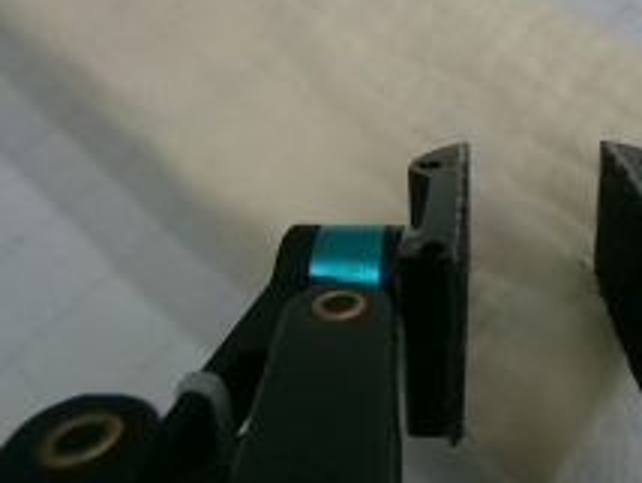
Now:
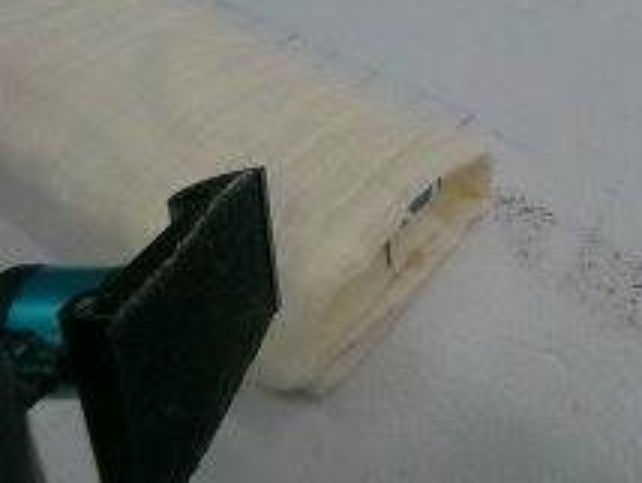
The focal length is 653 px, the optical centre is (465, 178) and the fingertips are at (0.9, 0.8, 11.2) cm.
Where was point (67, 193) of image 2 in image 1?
[191, 162]
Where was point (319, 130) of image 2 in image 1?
[553, 93]
